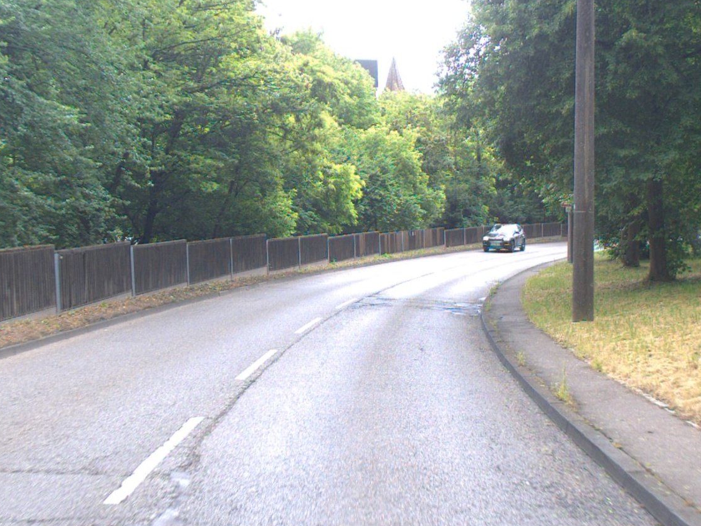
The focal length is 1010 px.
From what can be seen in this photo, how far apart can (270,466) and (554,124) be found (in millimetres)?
16420

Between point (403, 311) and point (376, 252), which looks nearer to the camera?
point (403, 311)

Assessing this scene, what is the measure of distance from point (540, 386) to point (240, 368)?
12.6 feet

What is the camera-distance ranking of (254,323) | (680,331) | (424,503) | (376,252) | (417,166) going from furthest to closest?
1. (417,166)
2. (376,252)
3. (254,323)
4. (680,331)
5. (424,503)

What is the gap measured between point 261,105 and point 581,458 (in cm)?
2212

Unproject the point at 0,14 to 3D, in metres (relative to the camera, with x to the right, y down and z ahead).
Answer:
(-5.99, -4.06, 17.11)

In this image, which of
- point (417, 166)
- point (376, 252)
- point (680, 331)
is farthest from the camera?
point (417, 166)

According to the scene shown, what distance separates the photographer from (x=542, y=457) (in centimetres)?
781

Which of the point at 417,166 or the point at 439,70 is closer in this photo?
the point at 439,70

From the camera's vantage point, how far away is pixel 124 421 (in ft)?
28.9

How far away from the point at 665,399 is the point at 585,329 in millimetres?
6253

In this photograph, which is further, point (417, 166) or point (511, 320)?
point (417, 166)

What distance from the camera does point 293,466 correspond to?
725 centimetres

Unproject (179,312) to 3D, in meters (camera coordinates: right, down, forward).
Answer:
(-3.51, 0.97, 20.56)

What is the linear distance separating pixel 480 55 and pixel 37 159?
975 centimetres

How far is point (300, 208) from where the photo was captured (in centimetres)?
4249

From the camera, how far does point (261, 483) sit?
6.85m

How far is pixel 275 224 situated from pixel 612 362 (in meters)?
26.8

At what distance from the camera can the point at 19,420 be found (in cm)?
872

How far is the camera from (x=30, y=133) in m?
19.0

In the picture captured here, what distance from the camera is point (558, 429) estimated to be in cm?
897

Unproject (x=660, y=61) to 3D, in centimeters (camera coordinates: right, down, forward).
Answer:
(671, -416, 2188)

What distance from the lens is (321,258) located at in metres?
39.0
